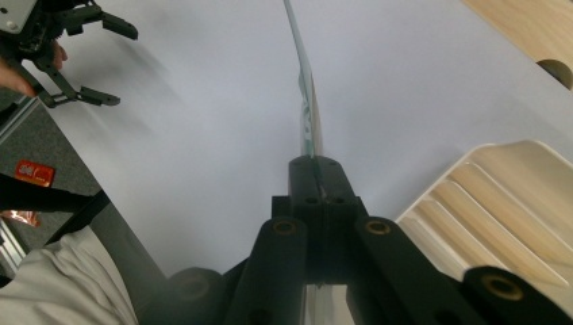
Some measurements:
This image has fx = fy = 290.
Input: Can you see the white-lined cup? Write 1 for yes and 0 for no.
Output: 0
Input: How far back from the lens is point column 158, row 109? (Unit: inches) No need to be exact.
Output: 16
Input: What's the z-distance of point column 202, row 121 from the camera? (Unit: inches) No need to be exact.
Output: 15
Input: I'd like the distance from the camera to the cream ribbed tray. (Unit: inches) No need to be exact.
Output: 11
